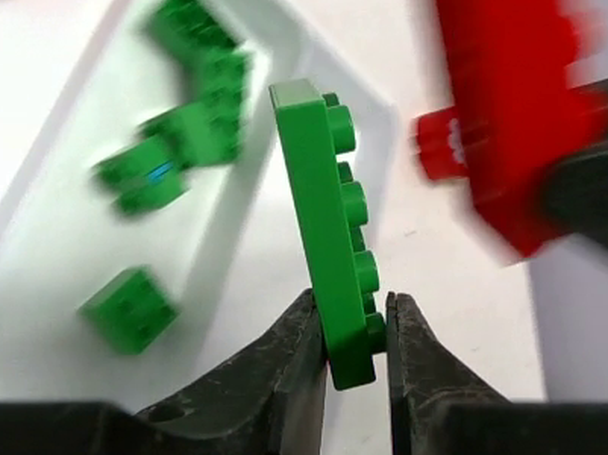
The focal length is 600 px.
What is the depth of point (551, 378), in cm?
75.9
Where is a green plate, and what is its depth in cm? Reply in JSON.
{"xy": [328, 226], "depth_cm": 12.1}
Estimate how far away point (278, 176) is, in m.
0.399
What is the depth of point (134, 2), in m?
0.299
